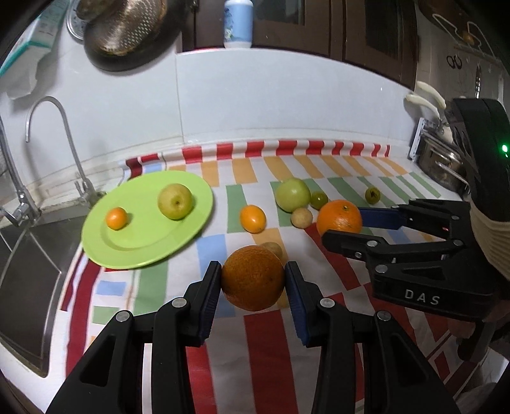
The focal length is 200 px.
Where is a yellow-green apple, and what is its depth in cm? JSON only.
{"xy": [175, 201], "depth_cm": 24.0}
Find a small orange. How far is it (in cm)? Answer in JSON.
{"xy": [116, 218], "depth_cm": 23.1}
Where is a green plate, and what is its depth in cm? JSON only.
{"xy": [134, 245], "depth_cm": 22.4}
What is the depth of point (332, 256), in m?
0.221
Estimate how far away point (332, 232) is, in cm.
14.3
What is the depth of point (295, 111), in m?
0.397
